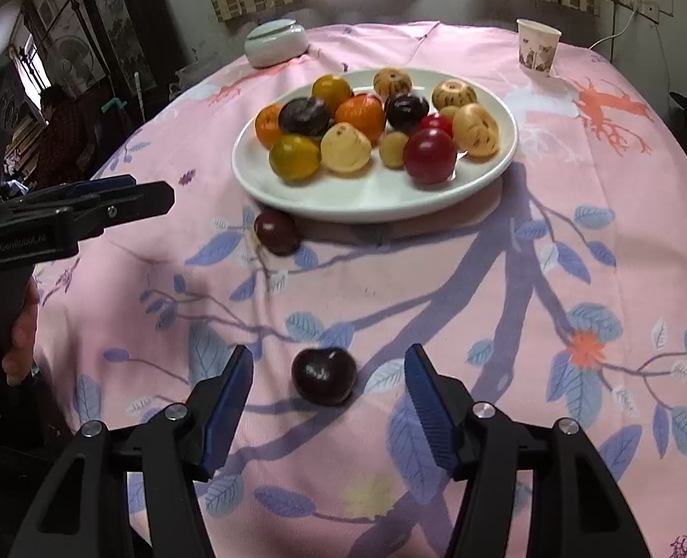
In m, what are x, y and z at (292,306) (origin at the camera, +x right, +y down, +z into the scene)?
(-0.031, 0.017, 0.187)

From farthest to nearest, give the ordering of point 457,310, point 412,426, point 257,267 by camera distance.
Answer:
1. point 257,267
2. point 457,310
3. point 412,426

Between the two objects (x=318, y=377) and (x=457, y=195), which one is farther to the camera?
(x=457, y=195)

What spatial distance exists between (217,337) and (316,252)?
0.285 feet

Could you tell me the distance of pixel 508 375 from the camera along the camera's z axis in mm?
138

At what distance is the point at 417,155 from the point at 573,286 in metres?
0.135

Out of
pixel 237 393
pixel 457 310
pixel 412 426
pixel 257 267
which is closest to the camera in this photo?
pixel 237 393

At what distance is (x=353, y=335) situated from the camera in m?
0.170

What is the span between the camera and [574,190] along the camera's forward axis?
19.2 centimetres

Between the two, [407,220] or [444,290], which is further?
[407,220]

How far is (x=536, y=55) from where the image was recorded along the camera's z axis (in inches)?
11.69

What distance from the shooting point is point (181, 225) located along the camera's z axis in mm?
259

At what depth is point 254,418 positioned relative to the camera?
14.7 cm

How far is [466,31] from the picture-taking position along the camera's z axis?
46.2 centimetres

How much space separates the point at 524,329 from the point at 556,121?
0.847ft

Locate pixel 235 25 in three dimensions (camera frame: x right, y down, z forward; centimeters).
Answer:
(-50.2, -121.2, 103.8)

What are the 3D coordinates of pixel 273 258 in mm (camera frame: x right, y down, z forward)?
(-49, -15, 212)

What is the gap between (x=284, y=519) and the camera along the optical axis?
104 millimetres

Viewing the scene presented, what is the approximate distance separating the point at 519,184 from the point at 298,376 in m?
0.213

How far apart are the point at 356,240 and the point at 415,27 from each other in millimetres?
605

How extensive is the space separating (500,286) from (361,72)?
0.976 feet

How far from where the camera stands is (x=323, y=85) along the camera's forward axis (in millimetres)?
243

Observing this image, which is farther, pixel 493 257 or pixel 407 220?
pixel 407 220
